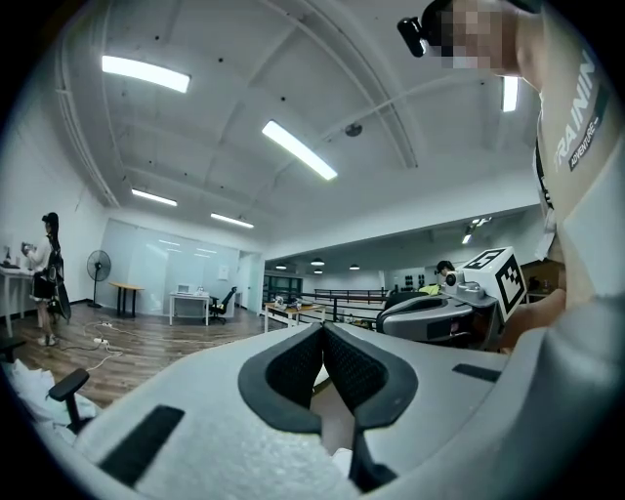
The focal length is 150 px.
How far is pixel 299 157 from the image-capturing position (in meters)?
1.798

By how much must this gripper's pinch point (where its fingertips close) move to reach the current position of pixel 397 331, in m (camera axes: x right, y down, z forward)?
(0.076, 0.032, 0.022)

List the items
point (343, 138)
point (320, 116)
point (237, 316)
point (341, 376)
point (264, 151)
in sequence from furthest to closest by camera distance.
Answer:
point (237, 316) > point (264, 151) > point (343, 138) > point (320, 116) > point (341, 376)

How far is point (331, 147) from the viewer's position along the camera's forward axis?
2.425 m

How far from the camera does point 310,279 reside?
212.07 inches

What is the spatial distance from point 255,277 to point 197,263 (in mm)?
2127

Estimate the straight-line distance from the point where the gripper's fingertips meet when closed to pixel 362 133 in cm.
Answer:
289.5

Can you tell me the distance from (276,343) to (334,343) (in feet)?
0.131

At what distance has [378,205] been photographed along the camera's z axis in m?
2.800

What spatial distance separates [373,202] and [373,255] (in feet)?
7.069

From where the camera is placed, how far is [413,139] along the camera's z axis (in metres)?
1.825

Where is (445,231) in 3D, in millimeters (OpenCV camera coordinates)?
(3944, -561, 3669)

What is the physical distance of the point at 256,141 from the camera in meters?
2.353

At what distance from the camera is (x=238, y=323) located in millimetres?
3740

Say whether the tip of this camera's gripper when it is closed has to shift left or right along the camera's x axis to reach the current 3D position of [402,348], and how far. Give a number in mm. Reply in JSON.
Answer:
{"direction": "right", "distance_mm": 35}

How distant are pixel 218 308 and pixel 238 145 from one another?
4098 mm

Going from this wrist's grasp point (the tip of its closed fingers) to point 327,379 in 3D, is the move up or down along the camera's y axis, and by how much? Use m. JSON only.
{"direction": "down", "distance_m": 0.553}

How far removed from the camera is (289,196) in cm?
398.5

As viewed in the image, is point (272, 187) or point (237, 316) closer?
point (272, 187)

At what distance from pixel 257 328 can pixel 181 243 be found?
3.446 metres

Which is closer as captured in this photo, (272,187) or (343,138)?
(343,138)

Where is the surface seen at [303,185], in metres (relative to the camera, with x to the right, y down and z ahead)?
(-0.343, -1.630, 3.502)

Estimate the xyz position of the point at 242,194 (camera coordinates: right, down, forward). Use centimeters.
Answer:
(-223.5, -167.0, 402.1)

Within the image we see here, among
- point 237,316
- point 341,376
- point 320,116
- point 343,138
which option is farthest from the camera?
point 237,316

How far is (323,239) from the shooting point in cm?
367.9

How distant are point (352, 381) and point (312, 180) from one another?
368.6 cm

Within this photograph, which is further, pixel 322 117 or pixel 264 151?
pixel 264 151
